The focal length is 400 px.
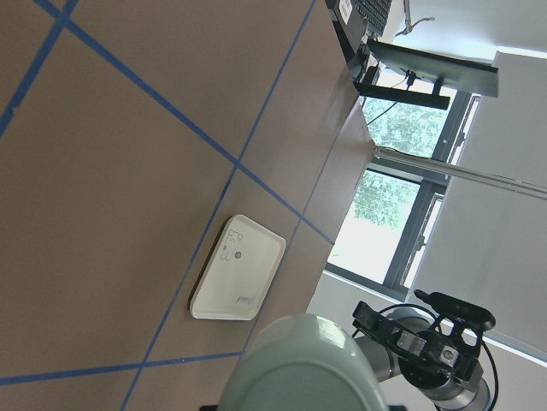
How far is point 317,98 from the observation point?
93.1cm

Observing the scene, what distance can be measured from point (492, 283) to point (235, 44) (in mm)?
2072

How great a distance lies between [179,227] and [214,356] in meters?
0.396

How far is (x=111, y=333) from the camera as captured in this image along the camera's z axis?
0.600 metres

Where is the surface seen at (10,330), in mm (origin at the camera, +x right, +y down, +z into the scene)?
(-304, 142, 457)

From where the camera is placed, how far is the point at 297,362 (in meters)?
0.128

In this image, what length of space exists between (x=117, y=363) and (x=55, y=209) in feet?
0.997

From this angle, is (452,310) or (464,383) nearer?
(464,383)

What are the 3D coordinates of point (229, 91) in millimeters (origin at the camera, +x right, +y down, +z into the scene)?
(-73, -191, 654)

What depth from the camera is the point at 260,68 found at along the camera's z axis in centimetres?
70.6

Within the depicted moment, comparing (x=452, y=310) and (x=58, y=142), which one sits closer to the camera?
(x=58, y=142)

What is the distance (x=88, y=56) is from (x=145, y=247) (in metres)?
0.285

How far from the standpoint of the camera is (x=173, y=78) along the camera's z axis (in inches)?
21.44

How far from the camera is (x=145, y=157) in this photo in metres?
0.547

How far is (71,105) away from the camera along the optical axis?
0.433m

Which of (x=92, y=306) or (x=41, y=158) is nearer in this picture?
(x=41, y=158)

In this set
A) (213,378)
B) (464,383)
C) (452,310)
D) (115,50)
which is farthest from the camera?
(213,378)

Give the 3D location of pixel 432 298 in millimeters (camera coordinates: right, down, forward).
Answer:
(227, 130, 566)

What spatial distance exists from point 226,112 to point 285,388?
0.587 metres

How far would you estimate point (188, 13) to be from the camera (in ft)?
1.737

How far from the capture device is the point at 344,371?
12.9 centimetres

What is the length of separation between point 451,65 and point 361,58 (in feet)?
1.107

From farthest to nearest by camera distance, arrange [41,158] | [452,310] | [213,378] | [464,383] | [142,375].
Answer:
[213,378], [142,375], [452,310], [464,383], [41,158]
